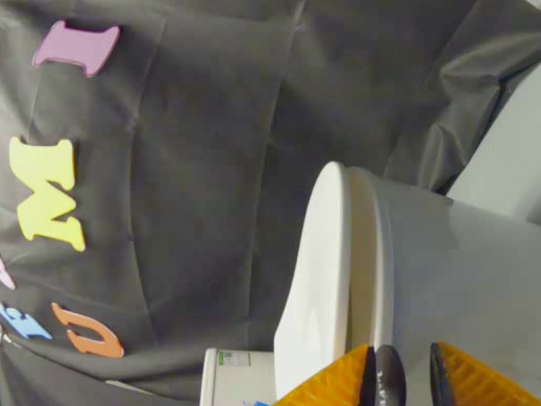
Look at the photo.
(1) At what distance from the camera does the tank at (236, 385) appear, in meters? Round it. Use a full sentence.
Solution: The camera sees the tank at (236, 385) at a depth of 0.53 m.
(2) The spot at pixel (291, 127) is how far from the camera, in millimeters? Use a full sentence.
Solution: The z-distance from the camera to the spot at pixel (291, 127) is 934 mm.
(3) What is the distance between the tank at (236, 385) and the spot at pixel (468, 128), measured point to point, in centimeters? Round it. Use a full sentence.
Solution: As the crow flies, the tank at (236, 385) to the spot at pixel (468, 128) is 92 cm.
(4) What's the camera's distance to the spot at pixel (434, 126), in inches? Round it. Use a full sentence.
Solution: Looking through the camera, the spot at pixel (434, 126) is about 34 in away.
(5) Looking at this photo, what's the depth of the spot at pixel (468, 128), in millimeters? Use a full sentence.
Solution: The spot at pixel (468, 128) appears at a camera distance of 795 mm.
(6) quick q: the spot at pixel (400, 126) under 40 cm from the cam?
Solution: no
